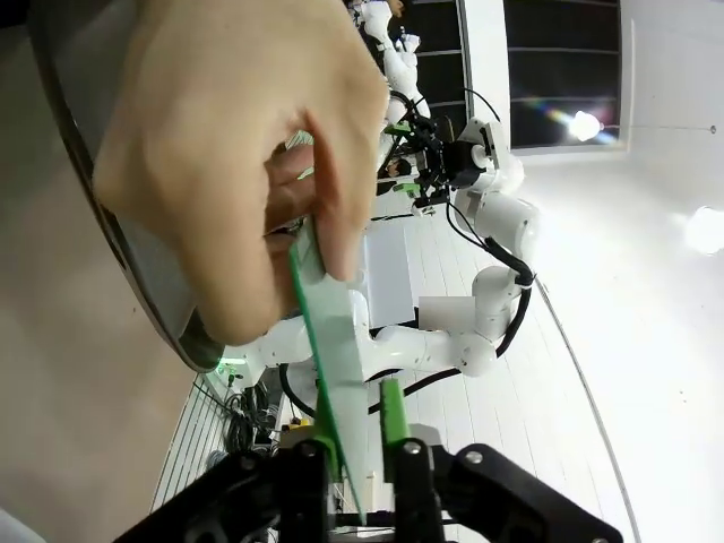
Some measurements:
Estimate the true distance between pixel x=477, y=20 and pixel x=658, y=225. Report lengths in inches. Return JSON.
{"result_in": 139.9}

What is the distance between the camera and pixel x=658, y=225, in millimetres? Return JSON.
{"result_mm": 3645}

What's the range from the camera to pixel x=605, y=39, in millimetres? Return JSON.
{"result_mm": 4394}

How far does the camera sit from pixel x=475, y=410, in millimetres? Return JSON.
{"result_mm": 2780}

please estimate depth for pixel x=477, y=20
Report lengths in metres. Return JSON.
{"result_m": 4.688}

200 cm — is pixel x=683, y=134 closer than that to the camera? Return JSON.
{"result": false}

